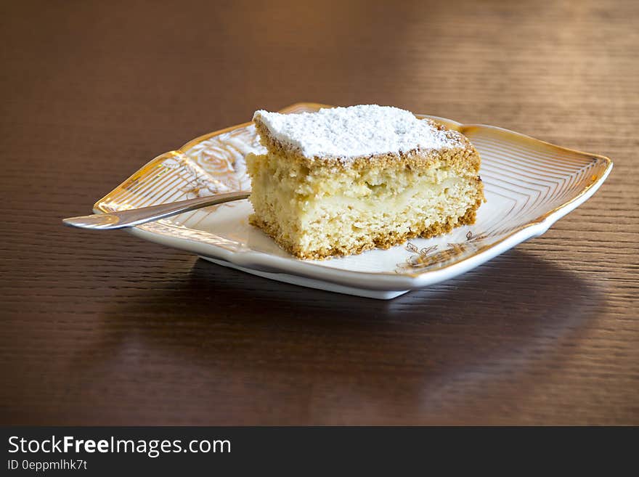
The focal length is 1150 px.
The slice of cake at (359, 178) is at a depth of 46 centimeters.
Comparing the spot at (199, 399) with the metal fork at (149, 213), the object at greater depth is the metal fork at (149, 213).
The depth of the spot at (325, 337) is 41 centimeters.
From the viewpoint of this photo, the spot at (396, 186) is 47 centimeters away.
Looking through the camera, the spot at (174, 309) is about 43 centimeters away.
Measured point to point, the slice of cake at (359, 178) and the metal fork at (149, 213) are 8 centimeters apart.
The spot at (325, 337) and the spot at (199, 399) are 5 centimeters apart.
